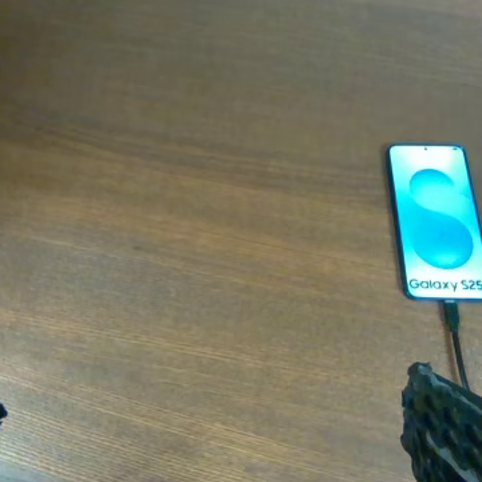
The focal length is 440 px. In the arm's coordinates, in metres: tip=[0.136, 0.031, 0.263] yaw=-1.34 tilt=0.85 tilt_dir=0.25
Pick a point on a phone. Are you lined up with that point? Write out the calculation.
Phone: at (438, 226)
Where the gripper would land if lowered straight down: (208, 413)
Gap right in the picture ≈ 0.212 m
Gap up in the picture ≈ 0.161 m
Picture right, in the arm's axes = (cos(yaw), sin(yaw)) = (cos(-1.34), sin(-1.34)) = (0.229, -0.973)
Picture up, in the arm's axes = (-sin(yaw), cos(yaw)) = (0.973, 0.229)
Move = gap right × picture right + gap up × picture up = 0.212 × (0.229, -0.973) + 0.161 × (0.973, 0.229) = (0.205, -0.169) m
Target = tip + move = (0.136, 0.031) + (0.205, -0.169) = (0.341, -0.138) m
Distance to move = √(0.205² + (-0.169)²) = 0.266 m
Lined up (within 0.02 m)? 0.266 ≥ 0.02, so no
